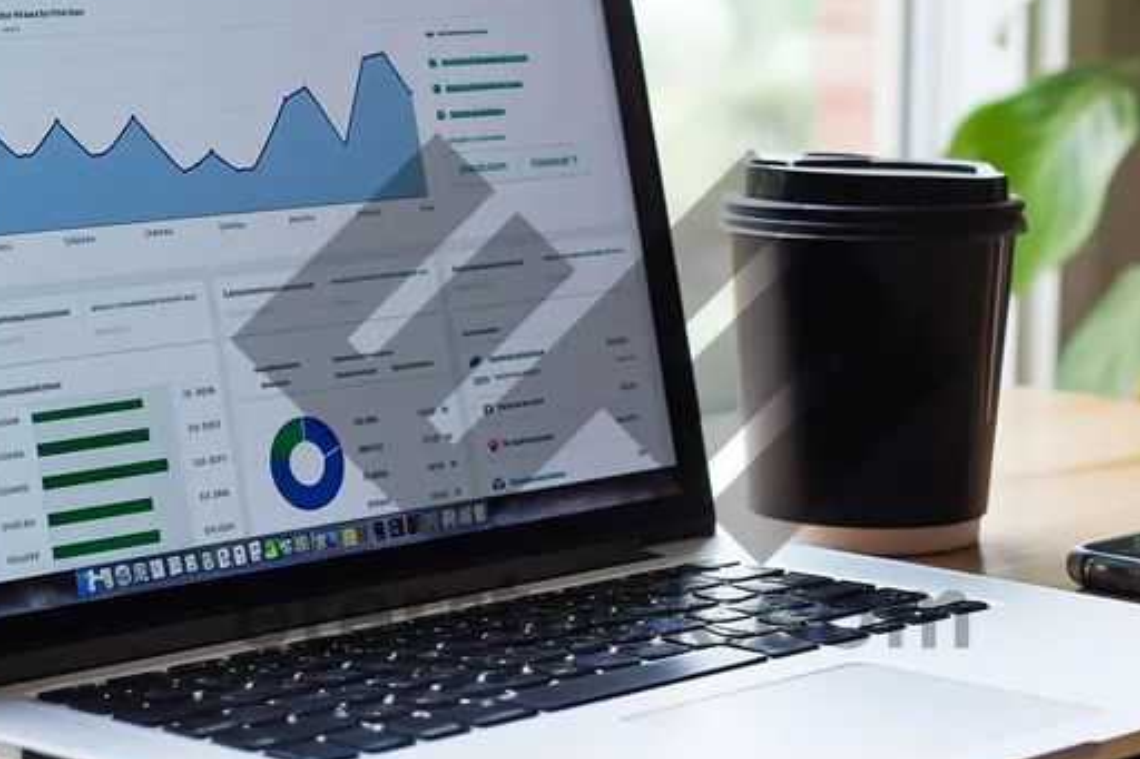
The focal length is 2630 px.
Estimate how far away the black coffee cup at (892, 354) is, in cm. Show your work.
Endpoints: (867, 155), (867, 553)
Real size ~ 16.5 cm
Size in the image = 553 - 155 = 398 px
Depth = focal length * real size / size in the image = 2630 * 16.5 / 398 = 109.0 cm
